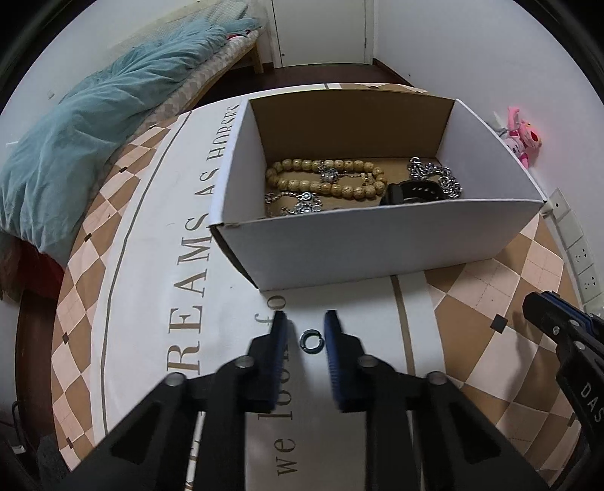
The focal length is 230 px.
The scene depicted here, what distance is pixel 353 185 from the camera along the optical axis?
0.577 ft

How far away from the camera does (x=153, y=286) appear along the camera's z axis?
15.0 centimetres

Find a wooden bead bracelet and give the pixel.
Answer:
[302,177]

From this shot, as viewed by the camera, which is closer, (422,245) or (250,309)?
(422,245)

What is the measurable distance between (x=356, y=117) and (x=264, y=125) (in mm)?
73

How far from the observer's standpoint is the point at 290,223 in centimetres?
8.1

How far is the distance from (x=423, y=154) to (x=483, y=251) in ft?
0.376

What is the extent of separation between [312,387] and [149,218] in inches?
7.89

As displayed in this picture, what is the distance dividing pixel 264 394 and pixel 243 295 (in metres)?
0.082

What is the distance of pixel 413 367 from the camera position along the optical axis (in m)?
0.111

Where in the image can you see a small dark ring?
(310, 340)

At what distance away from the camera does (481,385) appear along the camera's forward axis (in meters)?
0.097

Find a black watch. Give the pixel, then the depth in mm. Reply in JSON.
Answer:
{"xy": [415, 190], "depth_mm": 153}

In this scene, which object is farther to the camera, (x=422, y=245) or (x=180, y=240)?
(x=180, y=240)

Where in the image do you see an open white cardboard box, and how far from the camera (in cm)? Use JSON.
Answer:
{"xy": [377, 241], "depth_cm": 9.9}

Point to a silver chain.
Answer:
[433,170]

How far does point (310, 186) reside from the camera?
171 mm

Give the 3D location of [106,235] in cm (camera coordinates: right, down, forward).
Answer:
(-21.3, -2.3, 18.3)

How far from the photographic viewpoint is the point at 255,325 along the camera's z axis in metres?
0.132

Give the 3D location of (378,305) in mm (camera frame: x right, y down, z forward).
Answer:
(45, 29, 132)

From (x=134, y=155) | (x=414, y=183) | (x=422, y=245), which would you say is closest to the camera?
(x=422, y=245)

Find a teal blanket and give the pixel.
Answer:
(94, 125)

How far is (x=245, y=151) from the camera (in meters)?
0.124
